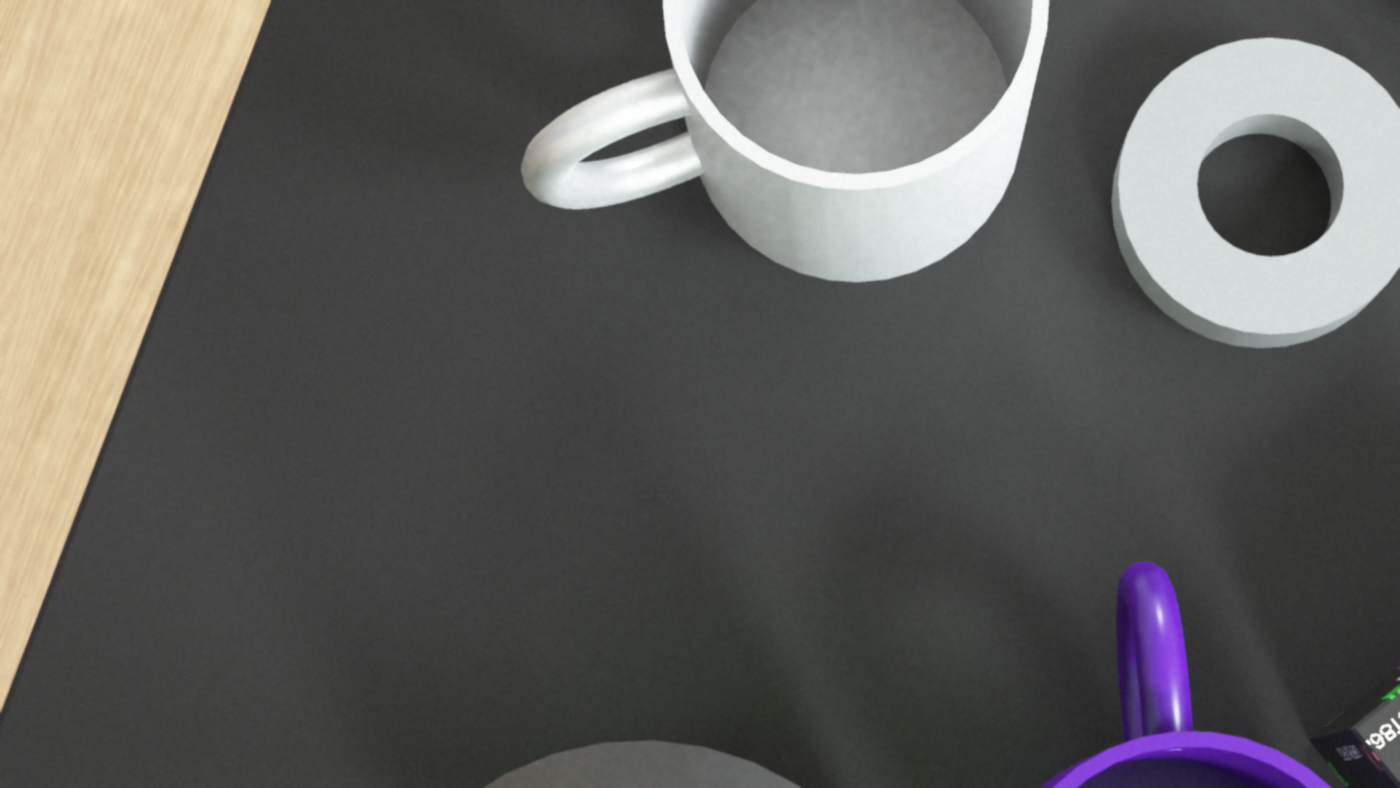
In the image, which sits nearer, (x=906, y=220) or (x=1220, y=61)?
(x=906, y=220)

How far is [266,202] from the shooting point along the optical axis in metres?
0.730

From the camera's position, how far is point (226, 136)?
0.733m

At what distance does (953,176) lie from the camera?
0.634 m

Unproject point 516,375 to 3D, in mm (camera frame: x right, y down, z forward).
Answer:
(-41, -4, 721)

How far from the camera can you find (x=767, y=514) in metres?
0.714

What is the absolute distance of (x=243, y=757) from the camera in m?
0.712

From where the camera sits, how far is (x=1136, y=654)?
64.1cm

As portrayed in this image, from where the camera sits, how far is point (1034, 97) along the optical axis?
2.378 ft

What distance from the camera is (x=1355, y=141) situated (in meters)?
0.701

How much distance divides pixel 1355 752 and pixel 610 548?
0.558 feet

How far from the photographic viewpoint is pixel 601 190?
2.267 ft

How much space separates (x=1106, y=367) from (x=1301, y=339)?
0.043 meters

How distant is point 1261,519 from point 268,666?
224 mm

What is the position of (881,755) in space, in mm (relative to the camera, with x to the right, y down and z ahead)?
(40, 80, 705)

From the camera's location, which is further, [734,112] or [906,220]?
[734,112]

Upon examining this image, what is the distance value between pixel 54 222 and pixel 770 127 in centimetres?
85.4

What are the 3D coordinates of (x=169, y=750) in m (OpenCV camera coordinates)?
(-0.118, 0.080, 0.713)

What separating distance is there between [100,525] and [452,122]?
0.121 meters
